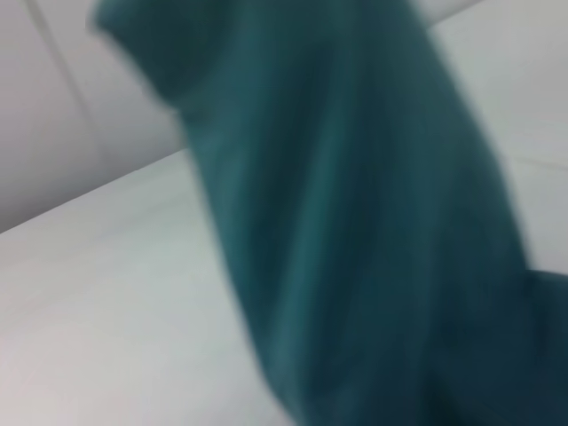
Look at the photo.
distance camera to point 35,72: 67 centimeters
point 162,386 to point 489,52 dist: 66 centimeters
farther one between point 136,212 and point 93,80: Point 93,80
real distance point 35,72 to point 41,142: 9 centimeters
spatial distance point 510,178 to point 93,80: 53 centimeters
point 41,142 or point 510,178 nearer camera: Point 510,178
